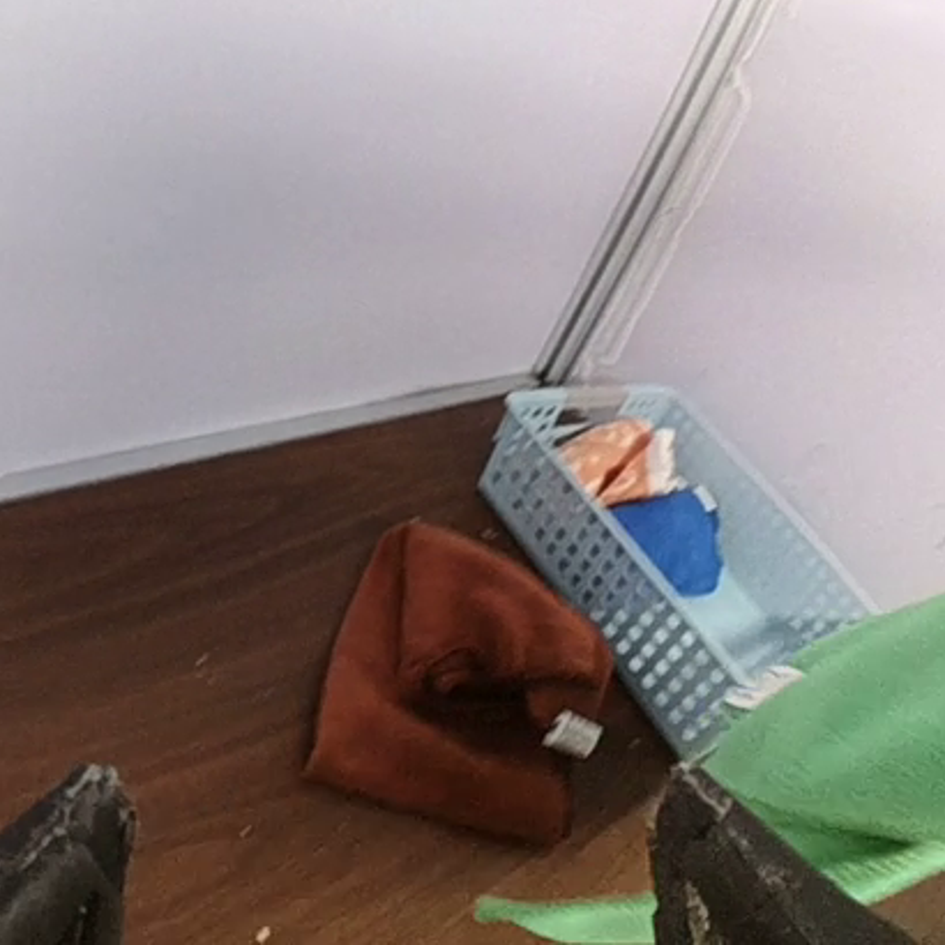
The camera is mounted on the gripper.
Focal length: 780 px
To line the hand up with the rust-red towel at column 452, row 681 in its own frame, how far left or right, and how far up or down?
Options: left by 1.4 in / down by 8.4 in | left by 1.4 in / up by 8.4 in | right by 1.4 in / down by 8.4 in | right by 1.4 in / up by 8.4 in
right by 1.4 in / down by 8.4 in
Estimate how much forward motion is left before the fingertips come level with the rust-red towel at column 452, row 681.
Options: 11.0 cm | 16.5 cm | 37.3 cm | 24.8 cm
24.8 cm
